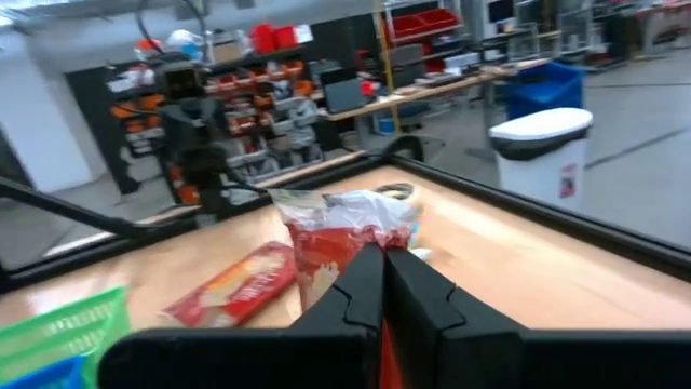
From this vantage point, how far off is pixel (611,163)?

2.40 meters.

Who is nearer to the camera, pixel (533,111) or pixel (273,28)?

Pixel (273,28).

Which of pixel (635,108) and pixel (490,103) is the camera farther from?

Pixel (635,108).

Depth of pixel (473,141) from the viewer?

3.43 meters.

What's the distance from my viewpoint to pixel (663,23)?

4.94 meters.

